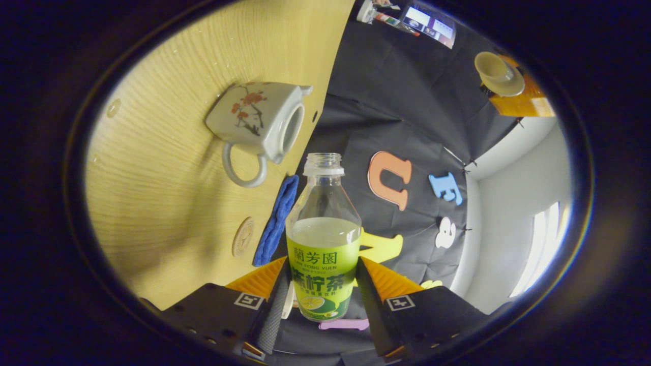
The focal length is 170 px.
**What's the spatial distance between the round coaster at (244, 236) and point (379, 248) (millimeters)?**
691 millimetres

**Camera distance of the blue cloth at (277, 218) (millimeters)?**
467 millimetres

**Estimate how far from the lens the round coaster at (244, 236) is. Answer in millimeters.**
276 millimetres

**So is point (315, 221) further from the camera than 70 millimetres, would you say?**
Yes

